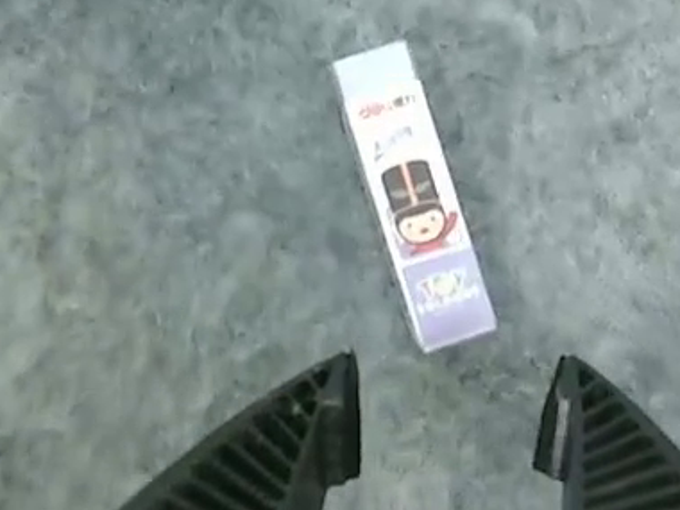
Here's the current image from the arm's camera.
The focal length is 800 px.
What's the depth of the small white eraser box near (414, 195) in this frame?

16.6 cm.

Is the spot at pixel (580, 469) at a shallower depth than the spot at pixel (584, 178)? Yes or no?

Yes.

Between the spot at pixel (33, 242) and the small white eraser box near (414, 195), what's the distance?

8.2 cm.

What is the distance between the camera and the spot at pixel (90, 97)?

18.3 cm.

